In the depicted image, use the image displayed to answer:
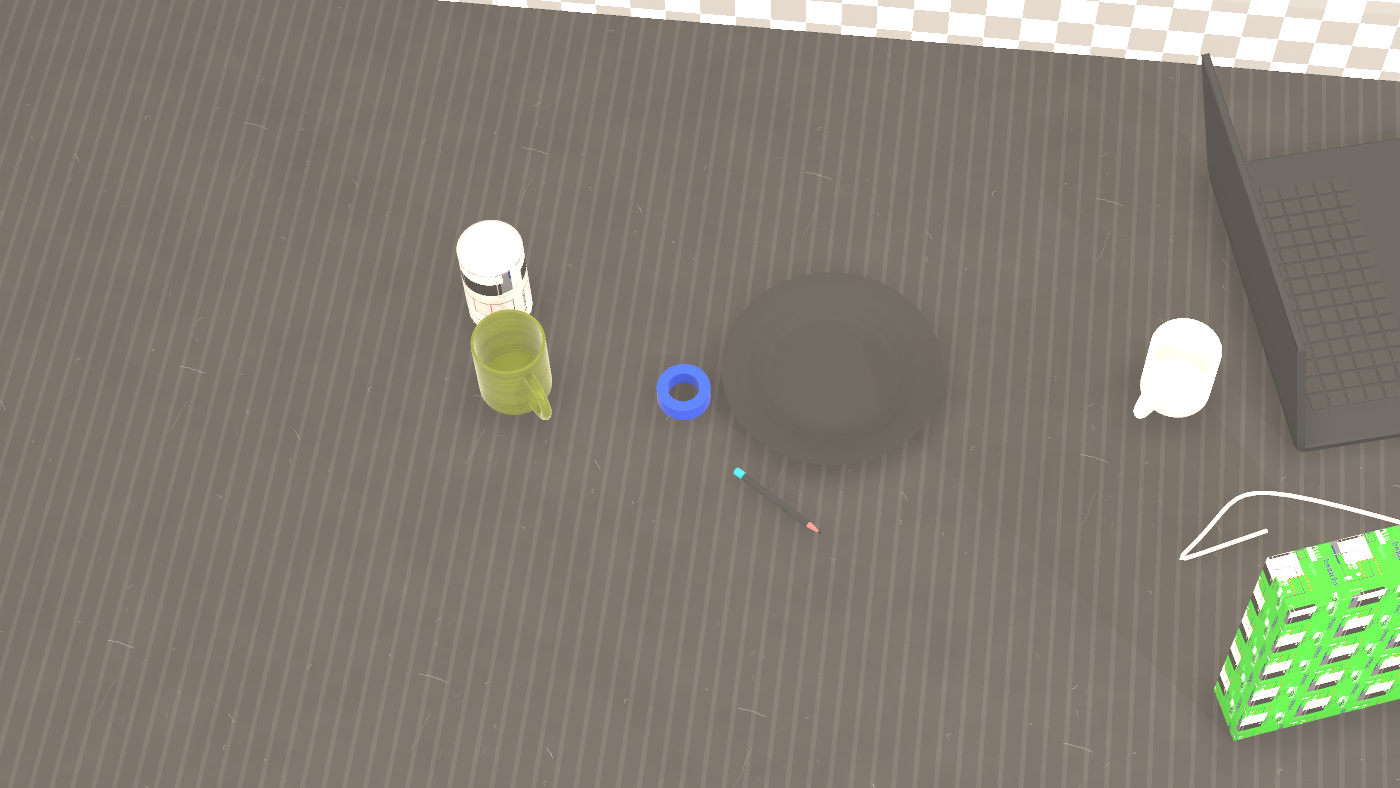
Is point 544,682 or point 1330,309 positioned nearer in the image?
point 544,682

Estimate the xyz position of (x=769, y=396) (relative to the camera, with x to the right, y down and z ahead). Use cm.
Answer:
(7.0, 0.3, 248.5)

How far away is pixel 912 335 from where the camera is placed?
2505 millimetres

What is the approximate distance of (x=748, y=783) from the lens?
2.292m

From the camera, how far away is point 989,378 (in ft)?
8.184

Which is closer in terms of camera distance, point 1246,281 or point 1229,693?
point 1229,693

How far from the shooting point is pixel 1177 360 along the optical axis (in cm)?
249.4

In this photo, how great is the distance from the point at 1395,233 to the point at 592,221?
2.737 ft

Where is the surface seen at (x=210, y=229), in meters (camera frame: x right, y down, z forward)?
(-0.518, -0.174, 2.608)

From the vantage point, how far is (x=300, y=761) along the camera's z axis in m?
2.315

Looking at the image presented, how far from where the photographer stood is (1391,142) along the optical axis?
8.550 ft

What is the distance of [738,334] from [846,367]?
115 millimetres

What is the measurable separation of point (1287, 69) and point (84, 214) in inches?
55.61

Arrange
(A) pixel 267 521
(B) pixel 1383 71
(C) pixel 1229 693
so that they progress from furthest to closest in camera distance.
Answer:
(B) pixel 1383 71
(A) pixel 267 521
(C) pixel 1229 693

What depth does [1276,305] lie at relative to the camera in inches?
91.33

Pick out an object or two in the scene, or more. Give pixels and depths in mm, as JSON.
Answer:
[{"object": "can", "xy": [493, 269], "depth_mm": 2430}]

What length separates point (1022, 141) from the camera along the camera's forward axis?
263.4cm

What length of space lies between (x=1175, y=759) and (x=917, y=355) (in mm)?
483
